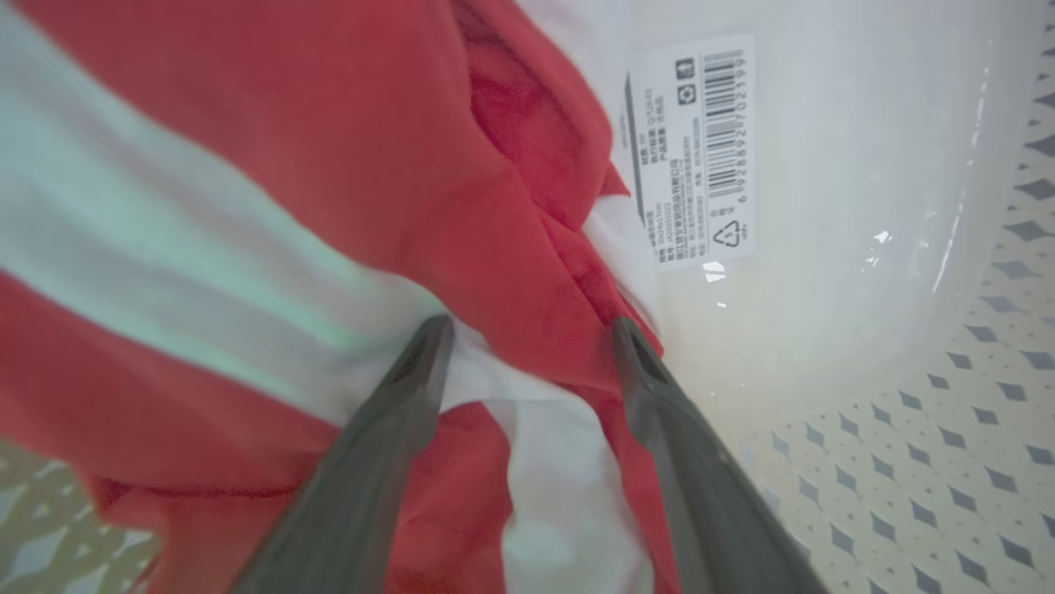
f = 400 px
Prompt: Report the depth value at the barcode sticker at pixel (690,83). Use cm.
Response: 12.1

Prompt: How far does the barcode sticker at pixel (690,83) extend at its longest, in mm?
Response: 68

